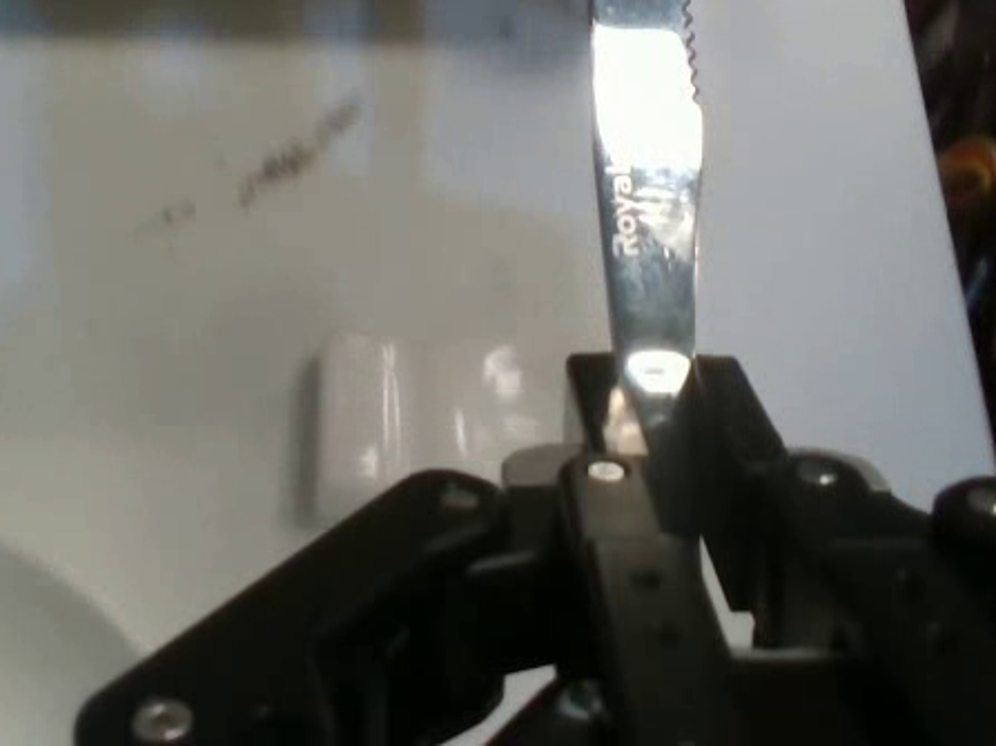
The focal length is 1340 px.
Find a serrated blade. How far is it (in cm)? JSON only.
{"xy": [640, 101], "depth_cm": 18.7}
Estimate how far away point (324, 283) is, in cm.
36.0
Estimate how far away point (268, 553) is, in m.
0.328
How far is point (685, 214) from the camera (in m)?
0.182
